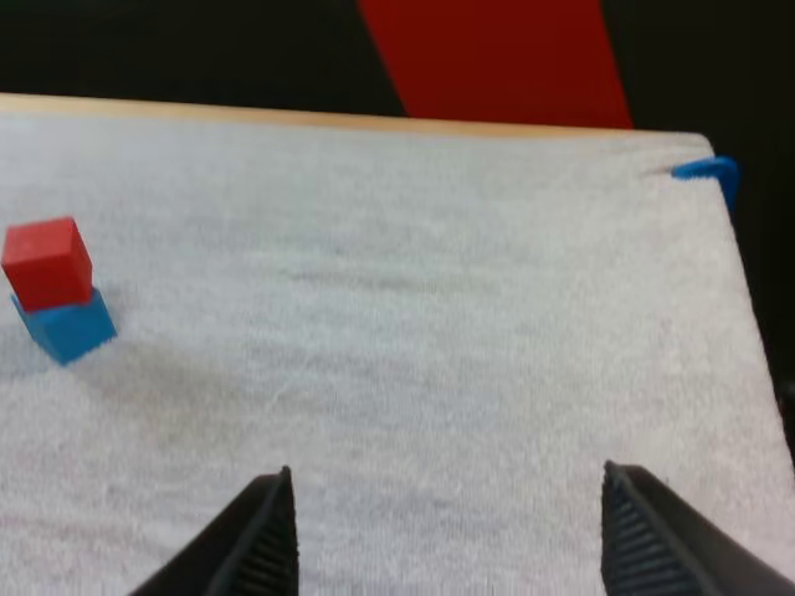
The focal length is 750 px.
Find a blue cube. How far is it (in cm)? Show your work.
Position in the image: (67, 332)
Edges: (29, 334), (102, 298)
Span in the image = sqrt((102 - 29)^2 + (334 - 298)^2) = 81 px
Physical span: about 5.1 cm
Depth = focal length * physical span / span in the image = 750 * 5.1 / 81 = 47.2 cm
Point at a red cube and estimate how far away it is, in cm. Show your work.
Position in the image: (45, 255)
Edges: (39, 222), (53, 307)
Span in the image = sqrt((53 - 39)^2 + (307 - 222)^2) = 86 px
Physical span: about 5.2 cm
Depth = focal length * physical span / span in the image = 750 * 5.2 / 86 = 45.3 cm
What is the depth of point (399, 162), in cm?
66.5
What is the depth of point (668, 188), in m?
0.62
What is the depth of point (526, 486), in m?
0.40
